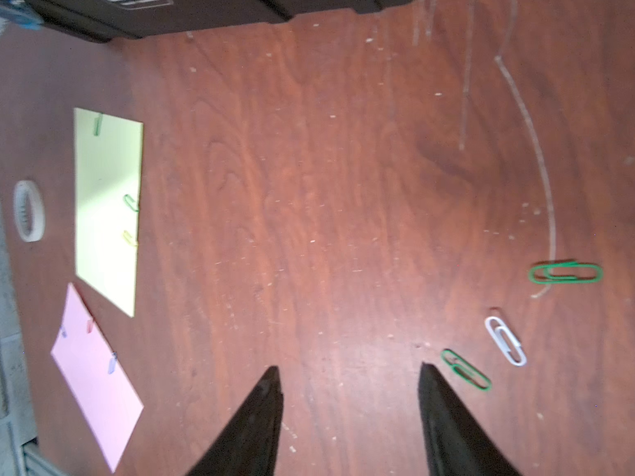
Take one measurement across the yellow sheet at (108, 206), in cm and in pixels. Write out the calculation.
Actual size ~ 20.3 cm
Edges: (108, 115), (108, 298)
Size in the image = 298 - 115 = 183 px
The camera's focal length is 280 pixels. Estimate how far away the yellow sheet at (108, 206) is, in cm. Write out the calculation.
Distance = focal length * actual size / size in the image = 280 * 20.3 / 183 = 31.1 cm
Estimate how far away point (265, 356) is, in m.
0.227
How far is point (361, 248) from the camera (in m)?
0.178
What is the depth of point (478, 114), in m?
0.142
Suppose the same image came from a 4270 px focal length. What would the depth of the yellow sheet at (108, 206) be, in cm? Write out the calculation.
Distance = focal length * actual size / size in the image = 4270 * 20.3 / 183 = 473.7 cm
